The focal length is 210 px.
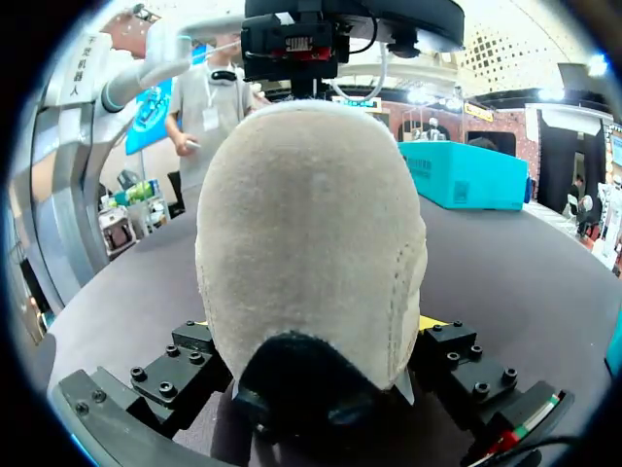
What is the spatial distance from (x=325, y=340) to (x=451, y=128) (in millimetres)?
6046

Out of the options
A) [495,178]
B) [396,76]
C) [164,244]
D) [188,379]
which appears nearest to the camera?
[188,379]

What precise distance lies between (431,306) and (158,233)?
48.4 cm

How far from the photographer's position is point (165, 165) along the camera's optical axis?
1.923 metres

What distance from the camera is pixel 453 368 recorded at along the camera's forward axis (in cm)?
5.0

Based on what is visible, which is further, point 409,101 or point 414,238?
point 409,101

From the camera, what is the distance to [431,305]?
14.1 cm

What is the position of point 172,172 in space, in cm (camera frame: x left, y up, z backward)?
(130.4, 57.1, -133.1)

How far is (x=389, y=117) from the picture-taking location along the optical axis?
14.228 feet

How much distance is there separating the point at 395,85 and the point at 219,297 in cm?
589.3

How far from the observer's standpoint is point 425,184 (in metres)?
0.449

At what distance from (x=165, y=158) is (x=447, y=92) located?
640.5 cm

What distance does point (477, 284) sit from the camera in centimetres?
15.4

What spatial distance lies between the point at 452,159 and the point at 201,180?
3.087 feet

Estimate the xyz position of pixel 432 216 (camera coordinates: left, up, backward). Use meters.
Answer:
(-0.196, 0.041, -0.333)

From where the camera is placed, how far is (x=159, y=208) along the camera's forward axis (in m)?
1.758

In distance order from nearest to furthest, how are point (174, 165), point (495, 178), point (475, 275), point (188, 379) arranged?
point (188, 379), point (475, 275), point (495, 178), point (174, 165)

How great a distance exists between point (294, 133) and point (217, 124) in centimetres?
98.8

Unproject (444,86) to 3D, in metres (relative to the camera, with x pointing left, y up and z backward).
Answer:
(-3.260, 4.164, -3.664)

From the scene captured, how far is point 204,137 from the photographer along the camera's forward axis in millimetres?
729

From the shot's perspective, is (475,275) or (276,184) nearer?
(276,184)

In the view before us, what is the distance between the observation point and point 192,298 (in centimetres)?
15.9

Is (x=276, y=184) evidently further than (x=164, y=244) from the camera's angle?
No
